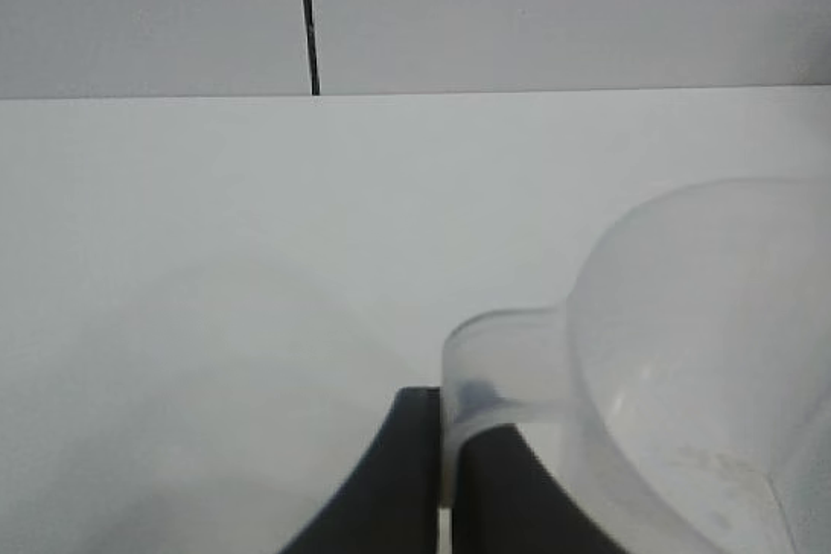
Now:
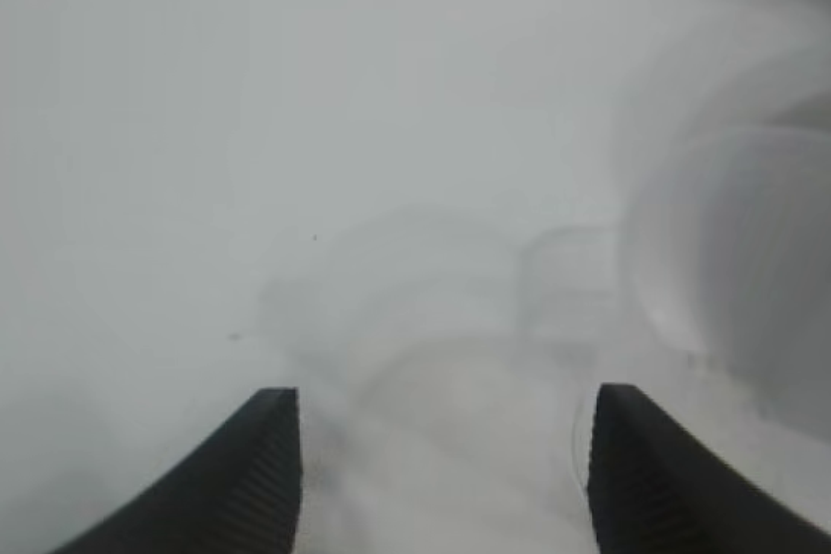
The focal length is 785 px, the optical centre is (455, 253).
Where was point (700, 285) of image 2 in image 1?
[807, 525]
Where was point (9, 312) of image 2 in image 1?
[143, 462]
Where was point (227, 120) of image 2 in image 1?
[357, 283]
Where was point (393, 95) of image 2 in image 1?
[514, 273]
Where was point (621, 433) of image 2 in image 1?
on the gripper
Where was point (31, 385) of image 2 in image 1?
[154, 543]
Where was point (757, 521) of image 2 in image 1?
on the gripper
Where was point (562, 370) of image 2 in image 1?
out of view
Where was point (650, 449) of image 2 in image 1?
on the gripper
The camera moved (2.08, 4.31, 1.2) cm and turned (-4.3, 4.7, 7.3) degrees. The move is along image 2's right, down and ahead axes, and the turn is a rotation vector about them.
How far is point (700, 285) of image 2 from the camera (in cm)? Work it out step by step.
In image 1: (807, 525)
Lens distortion: small
With the camera's turn undone = (807, 525) rotated by (4.3, -4.7, -7.3) degrees = (752, 413)
Disparity in y = 413 - 285 = 128 px
Pixels from centre = 413 - 253 = 160 px
Depth = (focal length × move down - pixels from centre × move ahead) / disparity = (785 × 4.31 - 160 × 1.2) / 128 = (3383.35 - 192) / 128 = 3191.35 / 128 = 24.9 cm
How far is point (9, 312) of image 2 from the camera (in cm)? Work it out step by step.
In image 1: (143, 462)
Lens distortion: small
With the camera's turn undone = (143, 462) rotated by (4.3, -4.7, -7.3) degrees = (99, 449)
Disparity in y = 449 - 312 = 137 px
Pixels from centre = 449 - 253 = 196 px
Depth = (focal length × move down - pixels from centre × move ahead) / disparity = (785 × 4.31 - 196 × 1.2) / 137 = (3383.35 - 235.2) / 137 = 3148.15 / 137 = 23.0 cm
